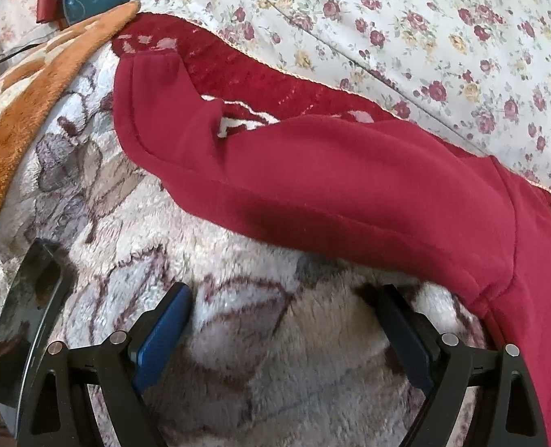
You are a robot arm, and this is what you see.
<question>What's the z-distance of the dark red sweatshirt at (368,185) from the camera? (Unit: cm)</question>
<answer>13.1 cm</answer>
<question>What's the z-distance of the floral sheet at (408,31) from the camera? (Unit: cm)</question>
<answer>20.1 cm</answer>
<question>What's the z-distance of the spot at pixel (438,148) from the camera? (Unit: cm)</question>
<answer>14.3 cm</answer>
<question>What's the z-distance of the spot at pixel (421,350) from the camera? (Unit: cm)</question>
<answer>6.4 cm</answer>
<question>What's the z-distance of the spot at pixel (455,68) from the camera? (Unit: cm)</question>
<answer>19.6 cm</answer>
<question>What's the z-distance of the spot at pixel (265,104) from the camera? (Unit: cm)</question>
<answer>24.6 cm</answer>
